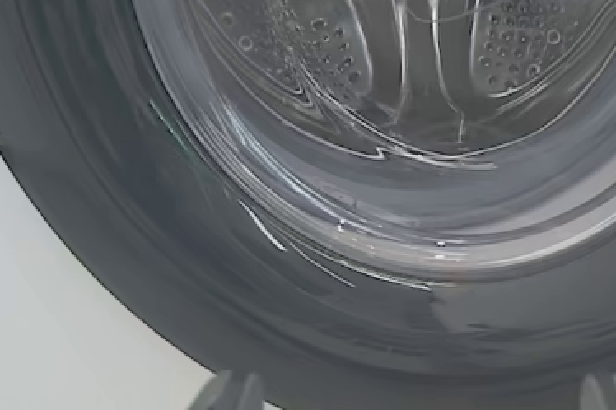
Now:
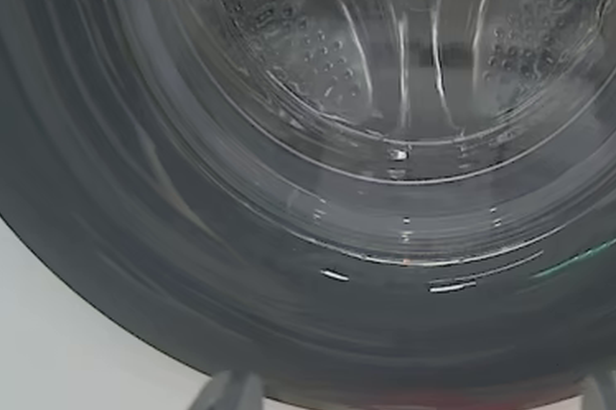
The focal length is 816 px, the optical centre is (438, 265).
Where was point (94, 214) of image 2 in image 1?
[115, 189]
